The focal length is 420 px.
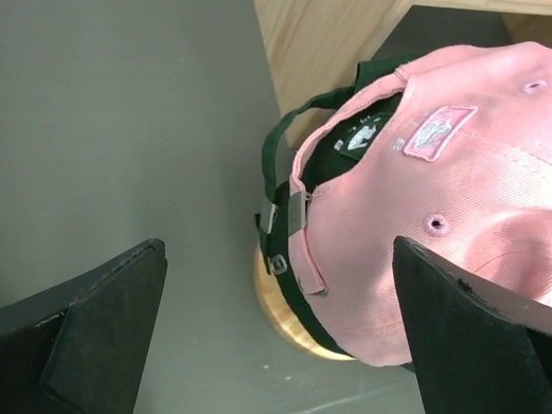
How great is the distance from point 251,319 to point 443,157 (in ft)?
0.821

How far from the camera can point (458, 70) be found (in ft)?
0.606

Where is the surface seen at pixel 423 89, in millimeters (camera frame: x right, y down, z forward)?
(67, -53, 185)

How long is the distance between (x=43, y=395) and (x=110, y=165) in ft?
1.041

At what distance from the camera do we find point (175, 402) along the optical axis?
324 mm

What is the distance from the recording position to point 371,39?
10.74 inches

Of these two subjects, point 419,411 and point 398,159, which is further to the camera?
point 419,411

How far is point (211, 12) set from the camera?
450 mm

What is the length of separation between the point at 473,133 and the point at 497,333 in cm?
9.7

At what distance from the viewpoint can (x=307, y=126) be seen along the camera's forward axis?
38.6 centimetres

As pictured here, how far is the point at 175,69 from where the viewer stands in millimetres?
414

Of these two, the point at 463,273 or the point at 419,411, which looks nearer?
the point at 463,273

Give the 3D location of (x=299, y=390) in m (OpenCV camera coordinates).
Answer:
(0.020, 0.155, 0.353)

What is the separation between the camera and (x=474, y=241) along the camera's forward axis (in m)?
0.145

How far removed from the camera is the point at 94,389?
0.094 m

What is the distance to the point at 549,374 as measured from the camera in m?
0.063

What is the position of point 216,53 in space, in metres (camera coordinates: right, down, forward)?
(-0.063, -0.164, 0.435)

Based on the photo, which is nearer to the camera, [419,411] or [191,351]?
[191,351]

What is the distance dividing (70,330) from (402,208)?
0.121m

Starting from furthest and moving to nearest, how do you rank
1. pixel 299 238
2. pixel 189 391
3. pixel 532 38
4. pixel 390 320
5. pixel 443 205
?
pixel 532 38 → pixel 189 391 → pixel 299 238 → pixel 390 320 → pixel 443 205

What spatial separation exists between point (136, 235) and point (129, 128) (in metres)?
0.103

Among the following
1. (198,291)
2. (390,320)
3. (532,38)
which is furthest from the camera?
(532,38)

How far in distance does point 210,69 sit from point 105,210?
7.13 inches
